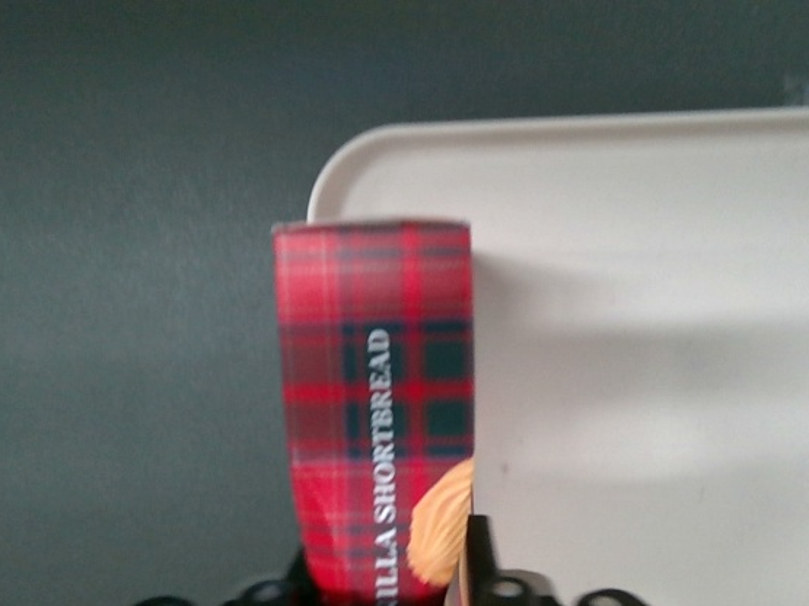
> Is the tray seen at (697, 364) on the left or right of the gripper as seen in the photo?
right
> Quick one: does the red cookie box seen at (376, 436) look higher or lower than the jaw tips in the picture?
Higher.
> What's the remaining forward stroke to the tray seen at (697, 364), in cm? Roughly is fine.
6
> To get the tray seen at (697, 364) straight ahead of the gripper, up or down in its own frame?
up
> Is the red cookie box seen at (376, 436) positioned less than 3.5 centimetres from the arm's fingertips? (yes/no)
No.
